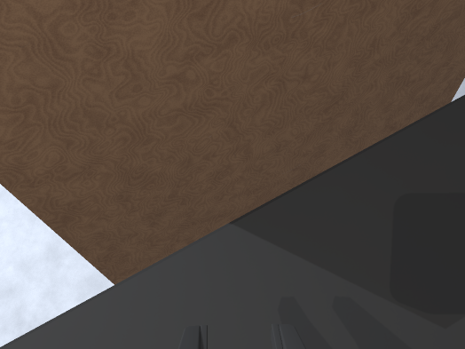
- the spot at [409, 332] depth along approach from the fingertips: 49 mm
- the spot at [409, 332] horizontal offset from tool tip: right 68 mm
